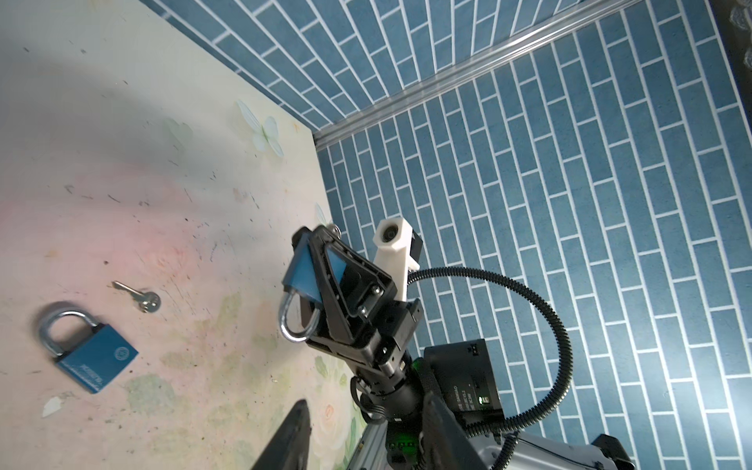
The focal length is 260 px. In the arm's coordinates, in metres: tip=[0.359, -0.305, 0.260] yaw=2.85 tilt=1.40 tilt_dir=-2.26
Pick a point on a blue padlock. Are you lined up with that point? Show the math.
Blue padlock: pixel (302, 272)
Going straight down, the gripper lands at: (13, 446)
Error right in the picture ≈ 0.019 m
Error up in the picture ≈ 0.084 m
Picture right, in the arm's axes = (cos(yaw), sin(yaw)) = (cos(2.85), sin(2.85)) = (-0.958, 0.287)
Picture up, in the arm's axes = (-sin(yaw), cos(yaw)) = (-0.287, -0.958)
Move = error right * picture right + error up * picture up = 0.019 * (-0.958, 0.287) + 0.084 * (-0.287, -0.958) = (-0.042, -0.075) m
New position = tip + move = (0.359, -0.305) + (-0.042, -0.075) = (0.317, -0.380) m
Length of the move = sqrt((-0.042)^2 + (-0.075)^2) = 0.086 m
Lined up (within 0.02 m)? 0.086 >= 0.02, so no
